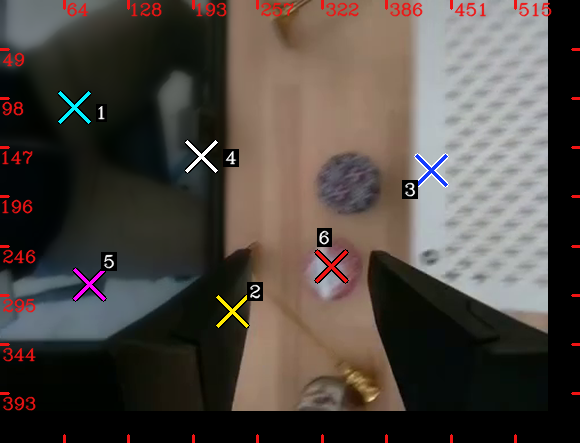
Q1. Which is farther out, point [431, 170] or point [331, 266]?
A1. point [331, 266]

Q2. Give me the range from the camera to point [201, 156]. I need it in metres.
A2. 0.453

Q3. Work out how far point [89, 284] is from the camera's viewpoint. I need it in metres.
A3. 0.926

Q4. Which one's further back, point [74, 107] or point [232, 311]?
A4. point [74, 107]

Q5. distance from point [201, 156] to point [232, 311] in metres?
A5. 0.390

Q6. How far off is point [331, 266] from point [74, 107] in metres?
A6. 0.664

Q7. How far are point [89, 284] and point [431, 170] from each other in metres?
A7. 0.921

